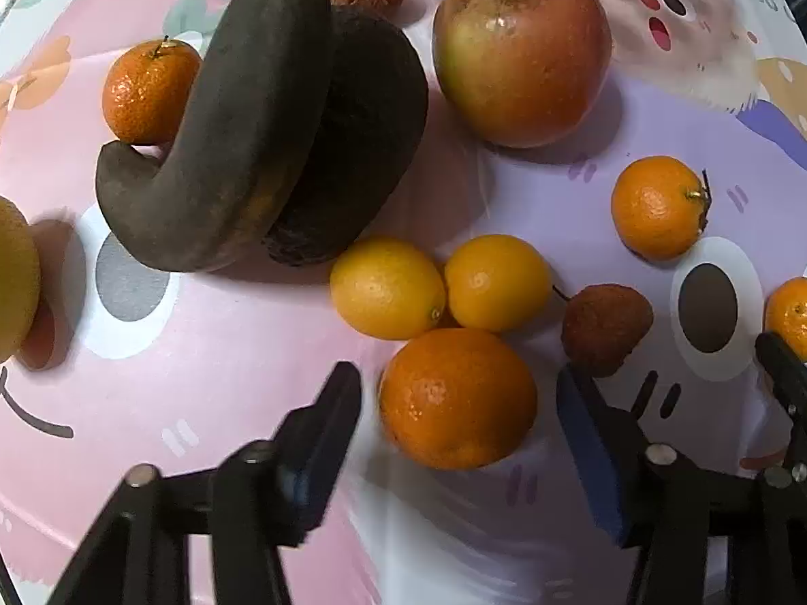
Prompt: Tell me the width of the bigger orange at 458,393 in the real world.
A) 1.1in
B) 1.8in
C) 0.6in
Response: B) 1.8in

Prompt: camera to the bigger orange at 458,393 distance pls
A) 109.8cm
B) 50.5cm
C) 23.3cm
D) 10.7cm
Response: D) 10.7cm

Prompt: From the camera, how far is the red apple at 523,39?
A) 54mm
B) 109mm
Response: B) 109mm

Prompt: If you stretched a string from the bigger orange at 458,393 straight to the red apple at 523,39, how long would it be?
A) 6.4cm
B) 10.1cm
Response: B) 10.1cm

